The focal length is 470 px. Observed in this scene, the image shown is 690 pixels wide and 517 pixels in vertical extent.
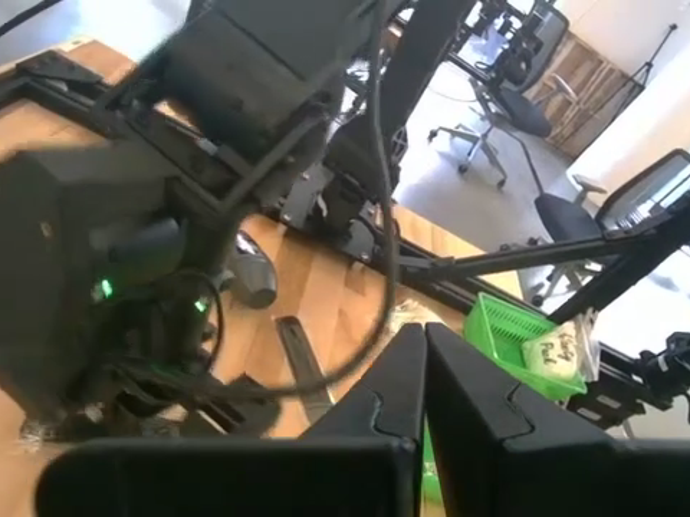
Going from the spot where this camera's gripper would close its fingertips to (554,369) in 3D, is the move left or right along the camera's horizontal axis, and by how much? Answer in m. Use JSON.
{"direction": "right", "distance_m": 0.249}

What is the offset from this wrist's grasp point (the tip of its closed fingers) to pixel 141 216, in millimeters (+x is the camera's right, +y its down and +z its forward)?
(-101, -37, 87)

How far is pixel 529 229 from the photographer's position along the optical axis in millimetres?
3157

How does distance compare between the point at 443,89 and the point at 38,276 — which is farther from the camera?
the point at 443,89

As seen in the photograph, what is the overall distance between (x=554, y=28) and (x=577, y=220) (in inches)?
57.26

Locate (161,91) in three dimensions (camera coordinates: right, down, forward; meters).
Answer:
(-0.084, -0.078, 0.224)

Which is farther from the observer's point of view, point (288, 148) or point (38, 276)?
point (288, 148)

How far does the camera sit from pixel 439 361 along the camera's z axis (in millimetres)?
83

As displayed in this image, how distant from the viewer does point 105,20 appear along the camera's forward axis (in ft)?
7.691

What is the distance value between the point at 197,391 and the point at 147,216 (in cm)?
10.8

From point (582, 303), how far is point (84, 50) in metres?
0.755

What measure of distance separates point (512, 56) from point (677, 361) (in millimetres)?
1315

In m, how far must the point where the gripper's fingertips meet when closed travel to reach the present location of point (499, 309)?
0.545

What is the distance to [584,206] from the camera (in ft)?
9.232

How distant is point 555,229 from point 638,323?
131.7 centimetres

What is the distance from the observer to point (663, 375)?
704 millimetres

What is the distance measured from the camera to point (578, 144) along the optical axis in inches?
184.92

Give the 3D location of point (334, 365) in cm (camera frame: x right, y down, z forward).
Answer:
(-1.0, 11.0, 48.2)

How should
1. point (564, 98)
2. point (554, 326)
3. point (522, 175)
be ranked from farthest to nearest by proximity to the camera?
point (564, 98) > point (522, 175) > point (554, 326)

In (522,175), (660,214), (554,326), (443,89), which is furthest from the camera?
(522,175)

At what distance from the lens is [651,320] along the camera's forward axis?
3.173m

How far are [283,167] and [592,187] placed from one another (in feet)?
9.857

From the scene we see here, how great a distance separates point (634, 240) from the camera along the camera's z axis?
542mm

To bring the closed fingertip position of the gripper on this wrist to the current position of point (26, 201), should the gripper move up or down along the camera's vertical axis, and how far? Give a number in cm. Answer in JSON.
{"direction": "up", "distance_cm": 3.9}

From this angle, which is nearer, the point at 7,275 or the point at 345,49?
the point at 7,275

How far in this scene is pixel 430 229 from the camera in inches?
30.85

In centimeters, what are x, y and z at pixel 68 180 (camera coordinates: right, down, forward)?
(-9.2, -2.6, 16.3)
